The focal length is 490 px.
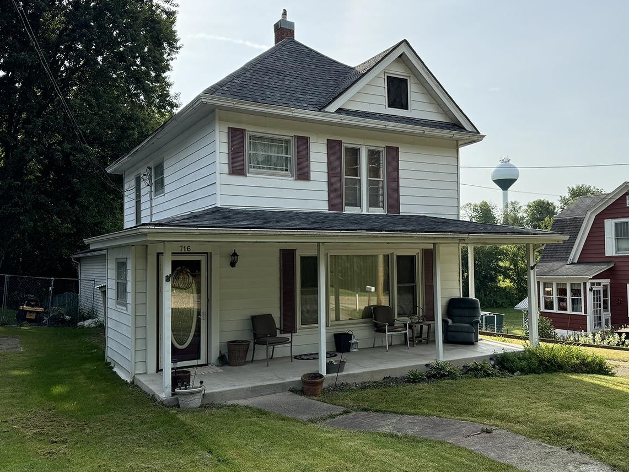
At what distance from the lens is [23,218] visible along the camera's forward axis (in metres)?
21.1

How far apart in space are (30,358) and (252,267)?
6540 mm

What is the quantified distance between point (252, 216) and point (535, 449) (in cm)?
613

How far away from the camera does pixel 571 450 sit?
5.68 meters

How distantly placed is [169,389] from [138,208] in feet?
30.2

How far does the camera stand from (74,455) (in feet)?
19.4

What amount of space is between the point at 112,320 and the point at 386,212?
6.92 meters

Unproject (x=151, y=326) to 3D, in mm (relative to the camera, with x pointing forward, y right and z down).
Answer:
(9491, -3059, 1701)

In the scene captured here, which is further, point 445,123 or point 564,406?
point 445,123

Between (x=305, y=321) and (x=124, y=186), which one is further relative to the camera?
(x=124, y=186)

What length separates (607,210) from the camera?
845 inches

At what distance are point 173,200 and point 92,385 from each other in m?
4.79

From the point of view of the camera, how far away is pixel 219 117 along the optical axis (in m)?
10.0

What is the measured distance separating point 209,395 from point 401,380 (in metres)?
3.71

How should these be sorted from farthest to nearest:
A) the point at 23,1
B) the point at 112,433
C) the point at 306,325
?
the point at 23,1 → the point at 306,325 → the point at 112,433

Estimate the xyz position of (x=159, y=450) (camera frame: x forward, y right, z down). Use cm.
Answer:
(592, -182, 254)

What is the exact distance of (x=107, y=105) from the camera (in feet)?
70.5

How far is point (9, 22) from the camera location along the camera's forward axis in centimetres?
2080

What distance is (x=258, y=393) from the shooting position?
840 cm

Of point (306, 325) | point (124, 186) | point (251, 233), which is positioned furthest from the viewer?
point (124, 186)

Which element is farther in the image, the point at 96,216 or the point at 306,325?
the point at 96,216

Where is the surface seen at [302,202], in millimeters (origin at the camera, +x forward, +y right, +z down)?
(10951, -254, -747)

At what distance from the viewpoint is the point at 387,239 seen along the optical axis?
941 centimetres
